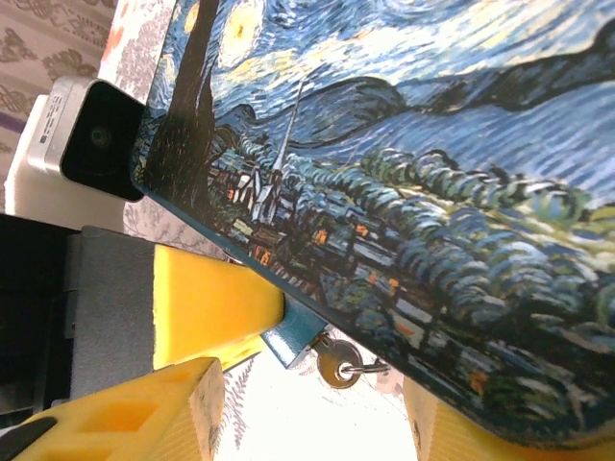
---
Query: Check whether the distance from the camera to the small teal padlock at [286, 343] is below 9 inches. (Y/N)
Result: Y
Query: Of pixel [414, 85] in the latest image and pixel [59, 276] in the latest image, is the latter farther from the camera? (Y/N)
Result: Y
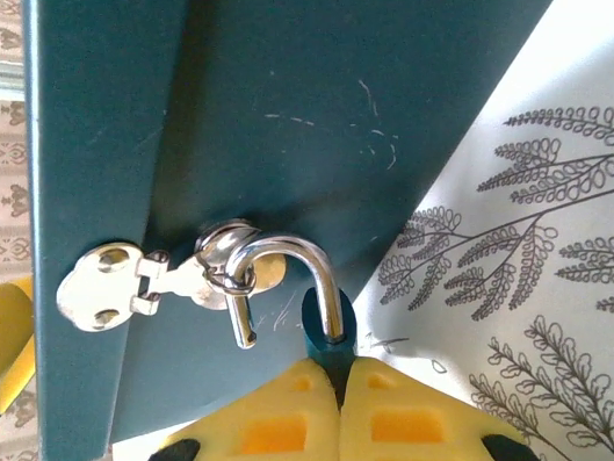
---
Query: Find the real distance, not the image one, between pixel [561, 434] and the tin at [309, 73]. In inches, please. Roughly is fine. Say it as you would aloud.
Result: three inches
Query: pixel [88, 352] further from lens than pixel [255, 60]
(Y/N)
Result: Y
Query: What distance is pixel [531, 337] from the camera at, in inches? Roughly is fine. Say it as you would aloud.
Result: three inches
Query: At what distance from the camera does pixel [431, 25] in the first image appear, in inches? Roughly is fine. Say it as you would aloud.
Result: three inches
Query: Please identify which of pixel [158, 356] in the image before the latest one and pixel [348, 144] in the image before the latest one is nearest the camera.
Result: pixel [348, 144] in the image before the latest one
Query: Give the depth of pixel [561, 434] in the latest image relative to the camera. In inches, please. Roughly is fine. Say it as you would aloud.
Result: three inches
